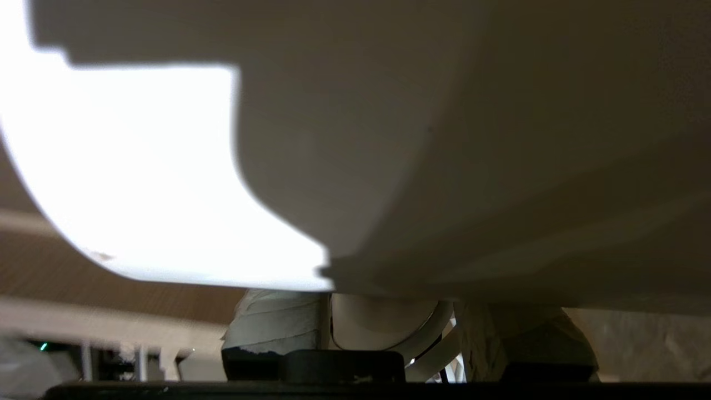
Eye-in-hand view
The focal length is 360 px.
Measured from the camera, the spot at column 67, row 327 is 28.5 cm away.
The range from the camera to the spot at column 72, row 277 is 30.9 cm.
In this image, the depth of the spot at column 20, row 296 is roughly 28.7 cm.
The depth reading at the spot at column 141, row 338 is 29.6 cm.
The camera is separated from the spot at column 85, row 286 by 30.5 cm.
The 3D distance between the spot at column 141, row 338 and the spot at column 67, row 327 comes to 5.6 cm.
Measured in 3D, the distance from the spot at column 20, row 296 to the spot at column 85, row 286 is 4.2 cm.
